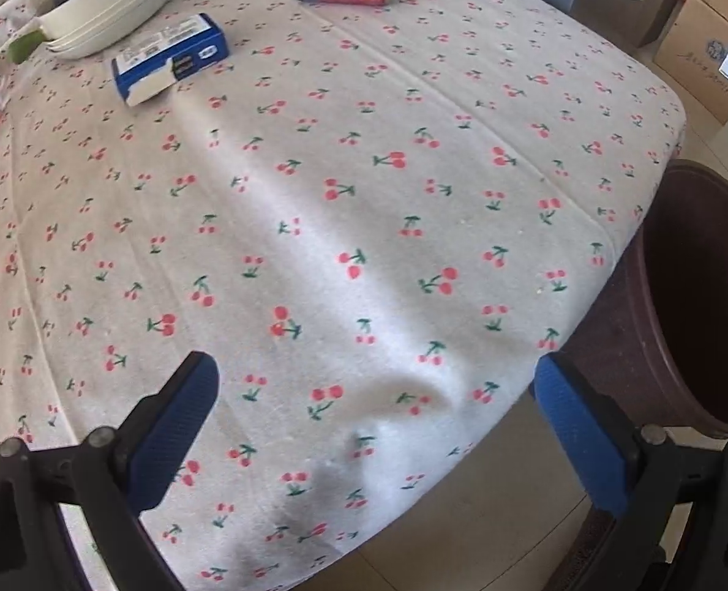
Less than 27 inches between the lens and the surface at (583, 12)? -> yes
which is nearer, the surface at (260, 349) or the surface at (464, 93)
Answer in a sentence. -> Between the surface at (260, 349) and the surface at (464, 93), the one more in the foreground is the surface at (260, 349).
In this picture, how far from the camera is the surface at (138, 361)? Report lengths in inches. No need to be exact. Answer in a sentence. -> The distance between the lens and the surface at (138, 361) is 7 inches.
Looking at this photo, what's the depth of the surface at (484, 551)? Report lengths in inches. No need to be exact. Answer in a sentence. -> From where the picture was taken, the surface at (484, 551) is about 16 inches away.
